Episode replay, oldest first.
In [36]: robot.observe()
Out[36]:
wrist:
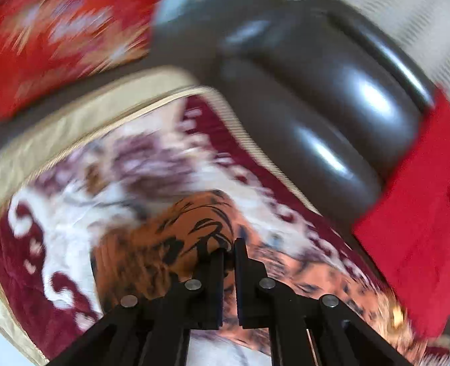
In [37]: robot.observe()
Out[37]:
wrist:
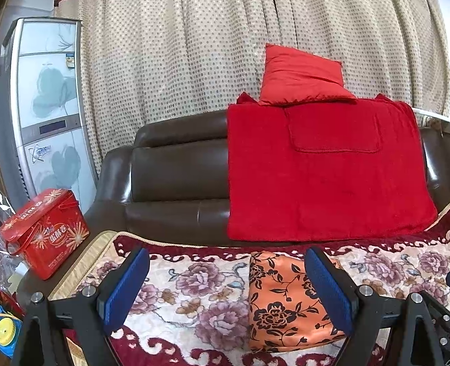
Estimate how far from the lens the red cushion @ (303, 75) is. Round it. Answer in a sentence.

Seen from the camera, the red cushion @ (303, 75) lies at a depth of 30 inches.

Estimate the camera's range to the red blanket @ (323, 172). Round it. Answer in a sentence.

Relative to the camera, the red blanket @ (323, 172) sits at a depth of 26 inches.

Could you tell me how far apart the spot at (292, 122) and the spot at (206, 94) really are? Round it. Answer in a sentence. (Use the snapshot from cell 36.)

The distance separating the spot at (292, 122) and the spot at (206, 94) is roughly 7 inches.

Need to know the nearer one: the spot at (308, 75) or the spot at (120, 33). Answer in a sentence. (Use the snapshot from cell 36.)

Comparing how far the spot at (308, 75) and the spot at (120, 33) are from the camera, the nearer is the spot at (120, 33).

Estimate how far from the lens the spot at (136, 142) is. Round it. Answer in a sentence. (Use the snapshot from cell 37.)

From where the picture was taken, the spot at (136, 142) is about 35 inches away.

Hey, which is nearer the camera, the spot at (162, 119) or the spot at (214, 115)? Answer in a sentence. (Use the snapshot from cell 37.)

Comparing the spot at (162, 119) with the spot at (214, 115), the nearer to the camera is the spot at (214, 115).

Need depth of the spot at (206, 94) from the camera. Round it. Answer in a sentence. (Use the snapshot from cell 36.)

Seen from the camera, the spot at (206, 94) lies at a depth of 14 inches.

